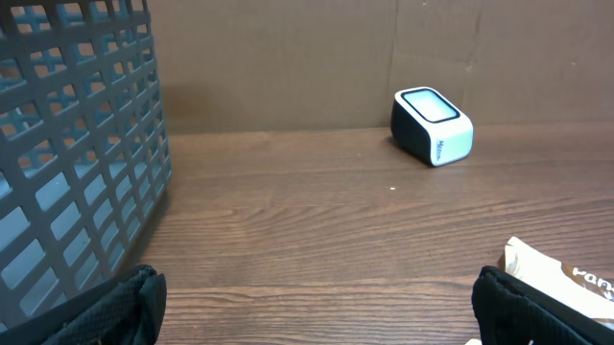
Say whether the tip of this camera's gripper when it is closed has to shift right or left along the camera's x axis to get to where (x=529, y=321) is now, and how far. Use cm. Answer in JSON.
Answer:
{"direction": "right", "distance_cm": 5.1}

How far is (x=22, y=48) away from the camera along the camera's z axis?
6.36 inches

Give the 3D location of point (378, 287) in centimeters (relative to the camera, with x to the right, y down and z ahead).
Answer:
(6.6, 10.8, 29.4)

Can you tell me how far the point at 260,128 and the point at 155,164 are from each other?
0.992 feet

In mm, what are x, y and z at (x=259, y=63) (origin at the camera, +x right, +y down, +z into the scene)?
(-88, -198, 563)

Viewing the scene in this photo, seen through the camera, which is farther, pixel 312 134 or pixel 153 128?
pixel 312 134

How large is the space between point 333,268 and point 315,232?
0.058m

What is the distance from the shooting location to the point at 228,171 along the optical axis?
1.600 ft

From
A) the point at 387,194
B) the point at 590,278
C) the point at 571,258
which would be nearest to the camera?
the point at 590,278

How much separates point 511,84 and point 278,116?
446 millimetres

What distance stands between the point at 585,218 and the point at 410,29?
37.8cm

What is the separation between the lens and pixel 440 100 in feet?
1.662

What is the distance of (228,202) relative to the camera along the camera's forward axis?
417 mm

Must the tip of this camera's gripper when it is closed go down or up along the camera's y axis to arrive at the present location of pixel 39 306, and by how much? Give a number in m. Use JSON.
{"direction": "down", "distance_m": 0.041}

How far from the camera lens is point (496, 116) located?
0.613 metres

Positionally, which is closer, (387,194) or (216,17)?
(387,194)

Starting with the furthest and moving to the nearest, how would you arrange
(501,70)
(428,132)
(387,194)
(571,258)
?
1. (501,70)
2. (428,132)
3. (387,194)
4. (571,258)

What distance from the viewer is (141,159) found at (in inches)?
11.93

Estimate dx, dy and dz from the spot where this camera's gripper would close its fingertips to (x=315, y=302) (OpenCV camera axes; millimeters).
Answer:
(7, 84, 187)

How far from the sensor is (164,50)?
55.3 cm

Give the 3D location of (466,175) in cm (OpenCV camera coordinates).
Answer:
(23.3, 0.4, 45.6)

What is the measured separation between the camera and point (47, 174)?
0.179 metres

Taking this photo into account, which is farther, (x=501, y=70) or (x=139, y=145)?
(x=501, y=70)

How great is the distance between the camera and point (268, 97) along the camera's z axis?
0.594 m

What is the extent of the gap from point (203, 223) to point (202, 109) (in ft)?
0.994

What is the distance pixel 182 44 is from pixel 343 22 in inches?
11.20

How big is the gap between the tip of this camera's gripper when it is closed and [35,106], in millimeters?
181
